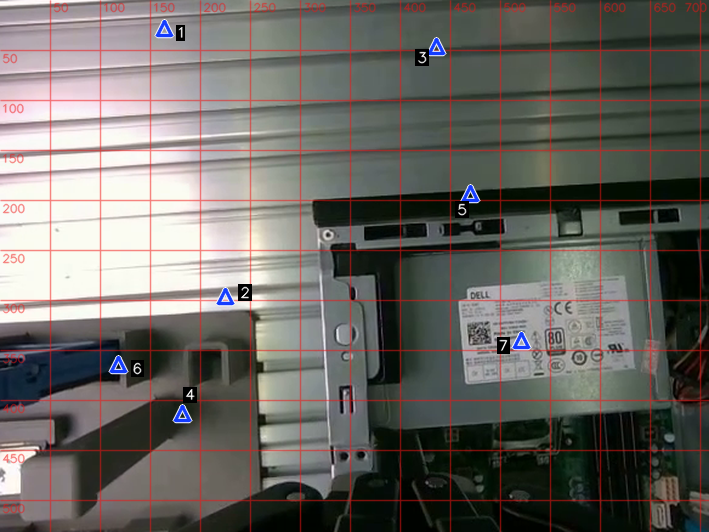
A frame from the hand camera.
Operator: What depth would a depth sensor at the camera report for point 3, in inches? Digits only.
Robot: 15.1
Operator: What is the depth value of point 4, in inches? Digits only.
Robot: 14.2
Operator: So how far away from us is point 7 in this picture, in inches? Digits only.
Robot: 8.3
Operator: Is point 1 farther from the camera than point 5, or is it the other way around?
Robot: point 1
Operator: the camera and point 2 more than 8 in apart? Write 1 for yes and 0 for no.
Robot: 1
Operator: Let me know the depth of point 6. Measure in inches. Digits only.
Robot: 12.8
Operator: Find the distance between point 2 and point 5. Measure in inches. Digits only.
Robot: 9.1
